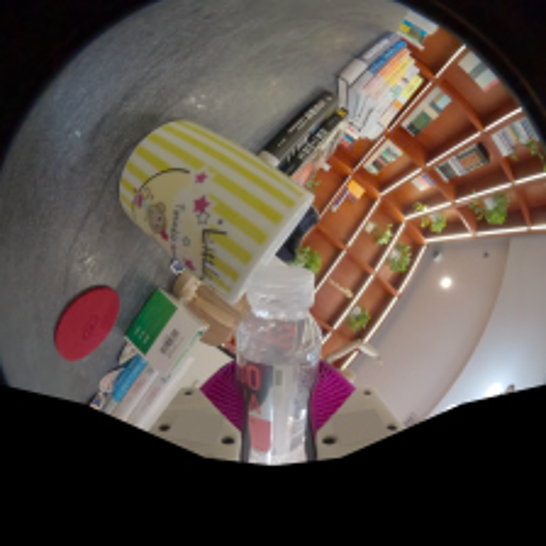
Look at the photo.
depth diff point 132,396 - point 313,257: -1.88 meters
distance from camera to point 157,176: 0.08 meters
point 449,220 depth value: 1.76 meters
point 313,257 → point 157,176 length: 2.08 meters
